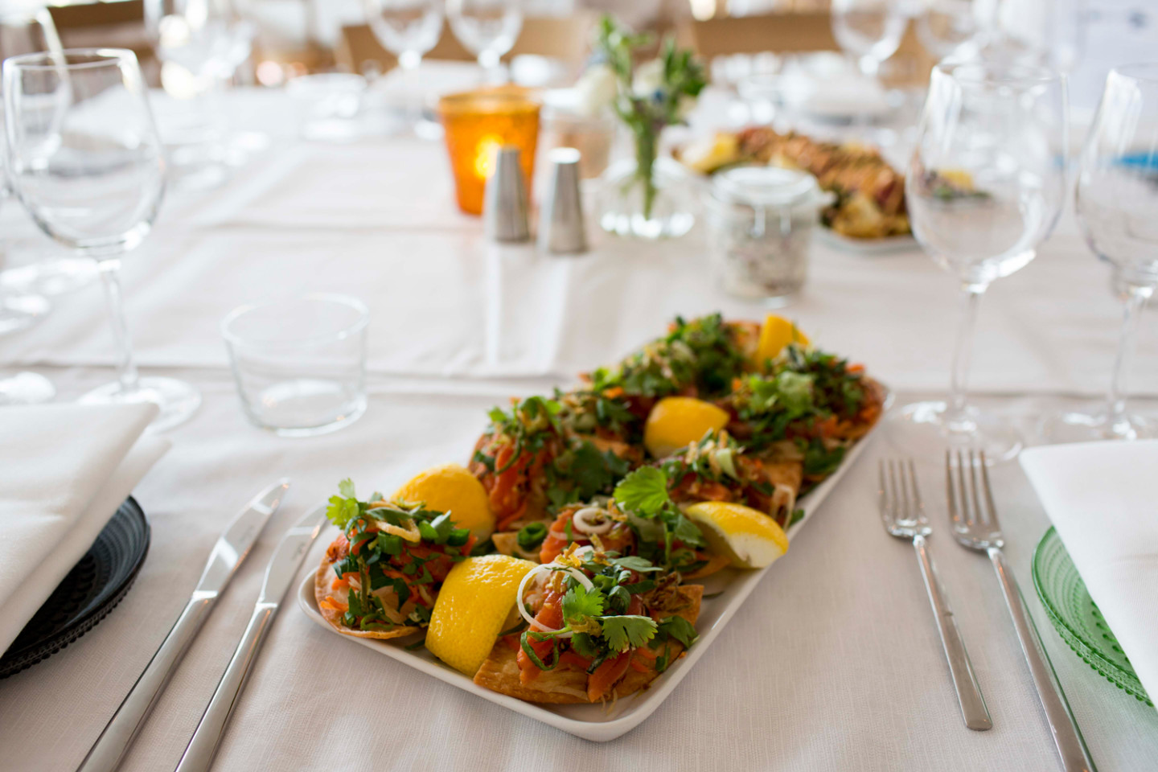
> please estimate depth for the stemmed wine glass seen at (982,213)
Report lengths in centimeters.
69.0 cm
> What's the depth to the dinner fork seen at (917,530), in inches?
24.8 in
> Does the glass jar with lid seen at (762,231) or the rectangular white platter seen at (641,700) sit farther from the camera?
The glass jar with lid
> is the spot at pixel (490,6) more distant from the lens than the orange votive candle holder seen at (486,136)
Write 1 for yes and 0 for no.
1
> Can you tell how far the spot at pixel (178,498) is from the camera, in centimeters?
66.8 cm
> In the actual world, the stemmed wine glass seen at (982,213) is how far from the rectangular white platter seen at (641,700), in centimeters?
34.8 cm
